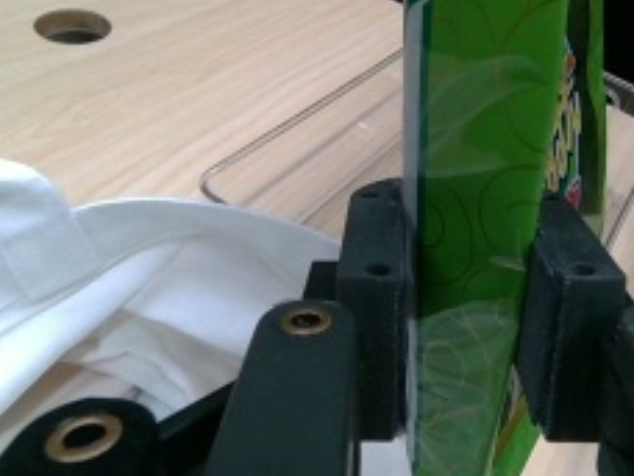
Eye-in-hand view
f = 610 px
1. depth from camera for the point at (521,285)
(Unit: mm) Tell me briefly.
It's 88 mm away.
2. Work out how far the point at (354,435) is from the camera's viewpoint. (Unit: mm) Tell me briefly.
Depth: 65 mm.
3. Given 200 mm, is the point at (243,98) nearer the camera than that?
No
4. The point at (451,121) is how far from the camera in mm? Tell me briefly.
Its depth is about 80 mm.
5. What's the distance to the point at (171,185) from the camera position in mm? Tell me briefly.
It's roughly 362 mm from the lens.
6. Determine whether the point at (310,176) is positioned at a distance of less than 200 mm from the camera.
No
